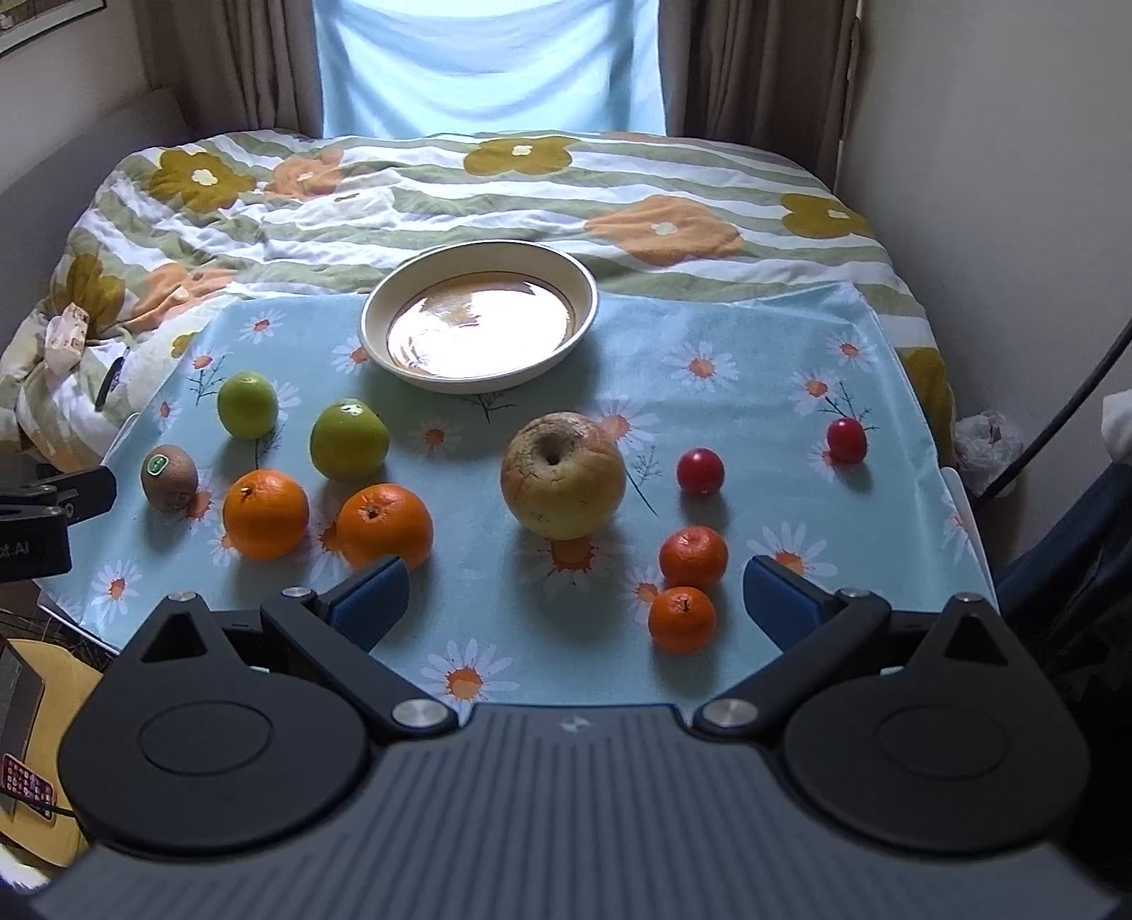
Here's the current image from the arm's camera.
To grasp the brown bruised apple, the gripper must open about 7cm.
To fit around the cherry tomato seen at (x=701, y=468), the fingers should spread 3cm.
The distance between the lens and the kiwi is 31cm.
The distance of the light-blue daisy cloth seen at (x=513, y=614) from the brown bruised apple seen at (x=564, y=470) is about 9cm.
